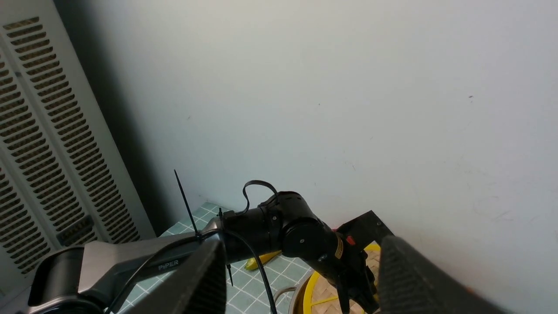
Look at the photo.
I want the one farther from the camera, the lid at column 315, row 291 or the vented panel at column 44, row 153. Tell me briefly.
The vented panel, by depth.
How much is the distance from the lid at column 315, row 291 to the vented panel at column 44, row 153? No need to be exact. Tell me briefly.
approx 71 cm
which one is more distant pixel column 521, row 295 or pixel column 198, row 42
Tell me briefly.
It would be pixel column 198, row 42.
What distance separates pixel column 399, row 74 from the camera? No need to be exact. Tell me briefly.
59 cm.
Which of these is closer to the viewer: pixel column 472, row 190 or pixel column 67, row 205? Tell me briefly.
That would be pixel column 472, row 190.
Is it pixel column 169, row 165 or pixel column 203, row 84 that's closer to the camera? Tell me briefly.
It's pixel column 203, row 84.
